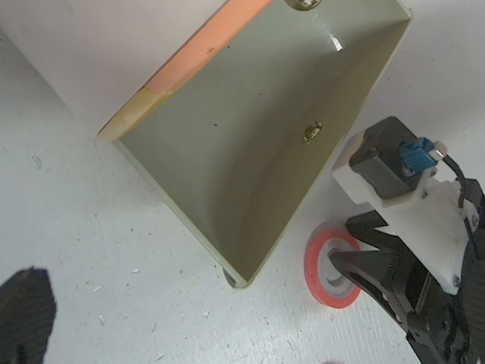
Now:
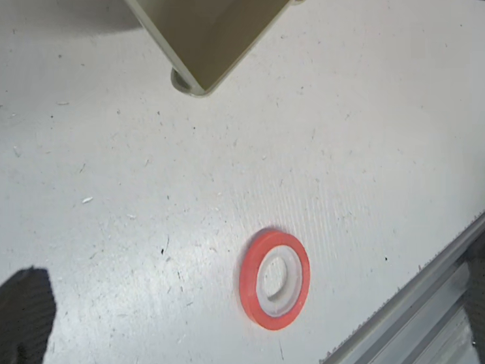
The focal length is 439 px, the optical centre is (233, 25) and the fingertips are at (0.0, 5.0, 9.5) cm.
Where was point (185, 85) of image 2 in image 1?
[232, 279]
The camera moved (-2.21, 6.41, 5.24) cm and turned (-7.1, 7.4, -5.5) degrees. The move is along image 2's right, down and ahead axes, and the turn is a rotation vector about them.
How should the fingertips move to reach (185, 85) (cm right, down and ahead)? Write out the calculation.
In image 1: (232, 279)
Lens distortion: small, but non-square pixels can throw off triangulation
Depth by eye ≈ 17.6 cm
Right of the camera ≈ -1.9 cm
Down from the camera ≈ 2.2 cm
From the fingertips = (right, down, depth) − fingertips = (-1.9, 2.2, 17.6) − (0.0, 5.0, 9.5) = (-1.9, -2.8, 8.1) cm
Would the fingertips close on that exact spot? no
